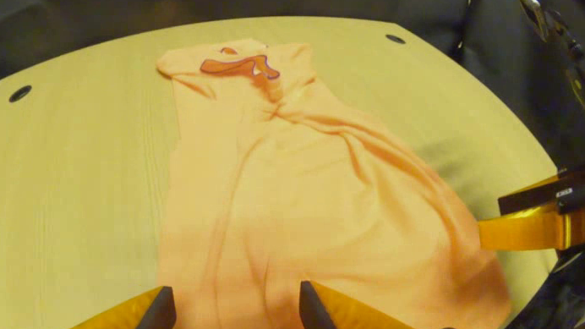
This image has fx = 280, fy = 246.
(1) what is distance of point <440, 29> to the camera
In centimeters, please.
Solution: About 69.5 centimeters
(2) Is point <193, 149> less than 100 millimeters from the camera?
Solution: No
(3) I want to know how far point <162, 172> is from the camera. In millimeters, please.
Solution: About 249 millimeters
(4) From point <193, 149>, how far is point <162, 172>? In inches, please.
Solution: About 1.6 inches
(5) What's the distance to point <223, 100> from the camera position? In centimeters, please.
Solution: About 31.8 centimeters
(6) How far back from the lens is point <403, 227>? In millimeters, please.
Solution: About 233 millimeters
